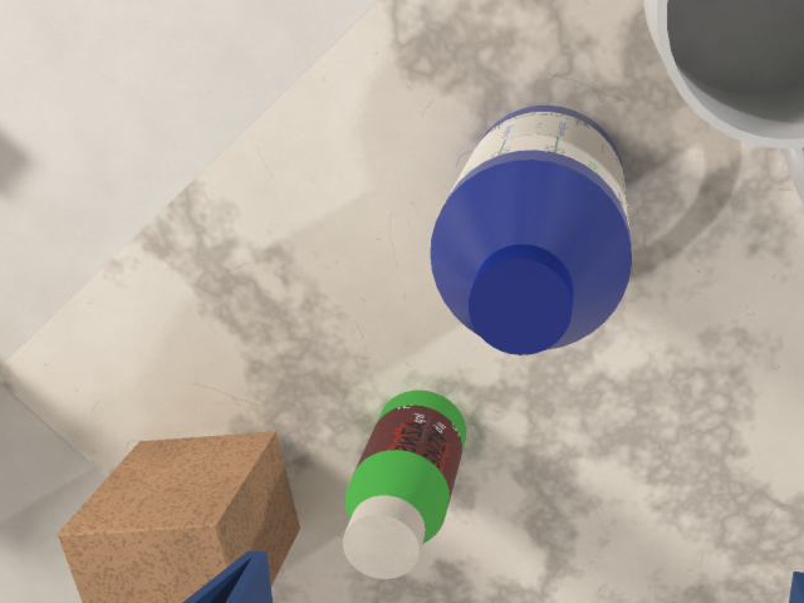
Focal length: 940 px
In the camera on the hand, the bottle at <535, 233> is how much up or down from the gripper center line?
Answer:
Moving 27 millimetres up aligns it.
Which way to the box at <181, 518> from the tool tip, left or right?
Answer:
That's left.
Give the along-axis distance from the fingertip plane to the bottle at <535, 233>.
Answer:
About 129 millimetres, forward only.
What planar move lines the claw up with the mug at <794, 72>, no forward motion?
Answer:
About 93 millimetres right and 57 millimetres up.
